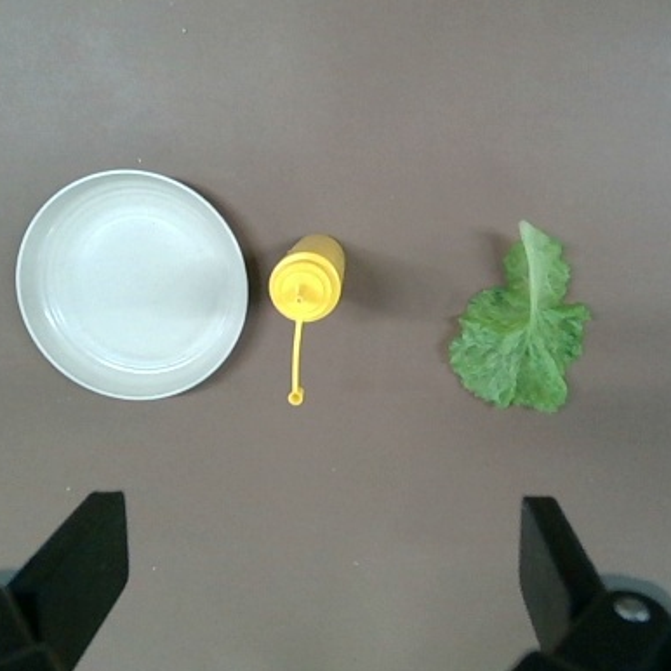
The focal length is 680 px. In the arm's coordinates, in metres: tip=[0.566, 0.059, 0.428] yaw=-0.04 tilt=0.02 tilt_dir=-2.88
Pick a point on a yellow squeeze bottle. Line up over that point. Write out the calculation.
Yellow squeeze bottle: pixel (306, 280)
Where the gripper would land: (365, 276)
Offset right in the image ~ -0.034 m
Offset up in the image ~ 0.019 m
Image right, in the arm's axes = (cos(yaw), sin(yaw)) = (cos(-0.04), sin(-0.04)) = (0.999, -0.040)
Image up, in the arm's axes = (-sin(yaw), cos(yaw)) = (0.040, 0.999)
Move = offset right * image right + offset up * image up = -0.034 * (0.999, -0.040) + 0.019 * (0.040, 0.999) = (-0.033, 0.020) m
New position = tip + move = (0.566, 0.059) + (-0.033, 0.020) = (0.533, 0.079) m
Length of the move = sqrt((-0.033)**2 + 0.020**2) = 0.039 m
Lined up before the move (within 0.02 m)? 0.039 >= 0.02, so no
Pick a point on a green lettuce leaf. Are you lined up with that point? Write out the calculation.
Green lettuce leaf: pixel (518, 341)
Where the gripper would land: (365, 276)
Offset right in the image ~ 0.131 m
Offset up in the image ~ -0.056 m
Image right, in the arm's axes = (cos(yaw), sin(yaw)) = (cos(-0.04), sin(-0.04)) = (0.999, -0.040)
Image up, in the arm's axes = (-sin(yaw), cos(yaw)) = (0.040, 0.999)
Move = offset right * image right + offset up * image up = 0.131 * (0.999, -0.040) + (-0.056) * (0.040, 0.999) = (0.129, -0.061) m
New position = tip + move = (0.566, 0.059) + (0.129, -0.061) = (0.695, -0.002) m
Length of the move = sqrt(0.129**2 + (-0.061)**2) = 0.143 m
Lined up (within 0.02 m)? 0.143 >= 0.02, so no
